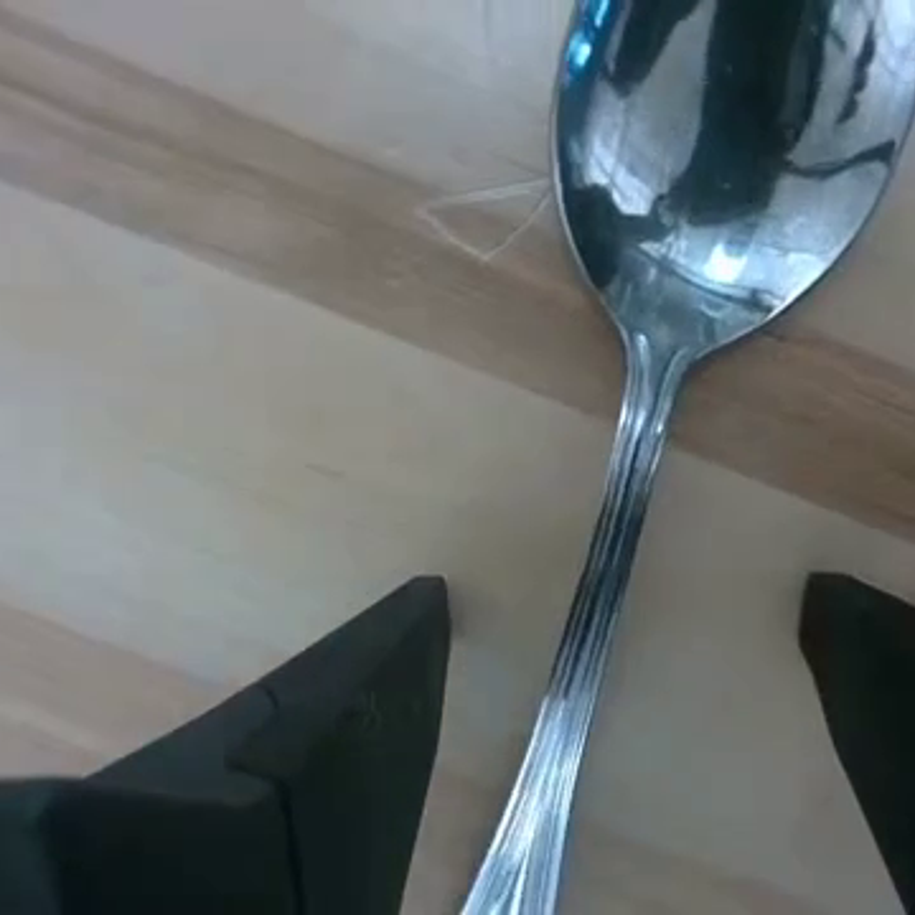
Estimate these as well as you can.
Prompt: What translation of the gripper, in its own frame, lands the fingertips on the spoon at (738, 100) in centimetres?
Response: 1.1 centimetres right, then 6.2 centimetres up, then 0.6 centimetres forward

